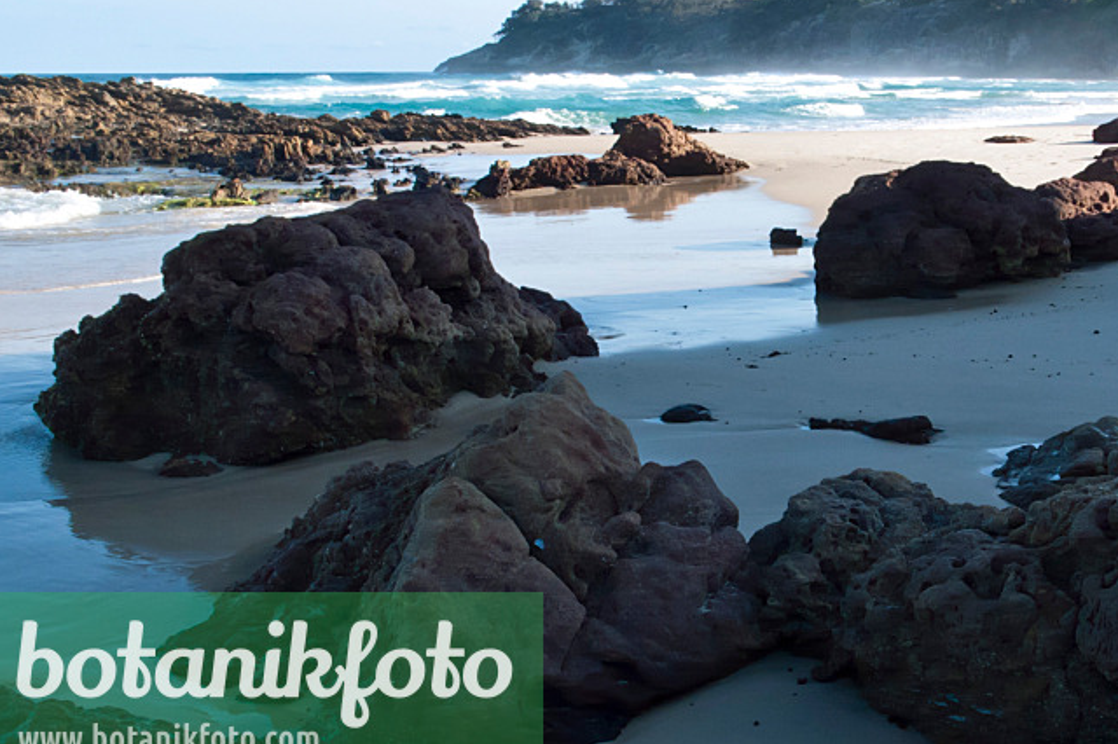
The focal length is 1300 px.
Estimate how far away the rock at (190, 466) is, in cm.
617.2
